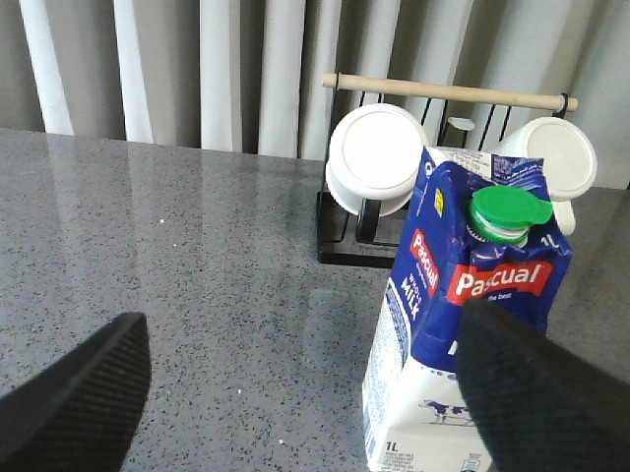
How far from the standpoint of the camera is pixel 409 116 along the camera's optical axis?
419 mm

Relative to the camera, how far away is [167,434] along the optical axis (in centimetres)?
32.2

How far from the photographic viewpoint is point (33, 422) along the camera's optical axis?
0.065m

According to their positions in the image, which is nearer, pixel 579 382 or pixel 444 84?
pixel 579 382

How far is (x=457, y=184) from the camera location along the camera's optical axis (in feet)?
0.787

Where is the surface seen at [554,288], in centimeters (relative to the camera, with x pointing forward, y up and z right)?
(23.1, -3.5, 11.4)

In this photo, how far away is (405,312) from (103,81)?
22.88 inches

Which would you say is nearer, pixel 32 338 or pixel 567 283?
pixel 32 338

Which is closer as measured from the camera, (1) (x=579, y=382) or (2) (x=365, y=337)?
(1) (x=579, y=382)

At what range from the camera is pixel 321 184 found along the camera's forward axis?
0.628 metres

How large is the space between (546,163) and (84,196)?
485mm

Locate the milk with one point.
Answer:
[433, 328]

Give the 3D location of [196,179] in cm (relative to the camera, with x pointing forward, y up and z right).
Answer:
(62.0, 4.5, -15.3)

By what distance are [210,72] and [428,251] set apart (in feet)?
1.578

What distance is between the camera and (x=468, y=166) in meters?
0.254

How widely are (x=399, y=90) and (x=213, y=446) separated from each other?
0.340 m

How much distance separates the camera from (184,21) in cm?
63.9

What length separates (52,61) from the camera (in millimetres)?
636
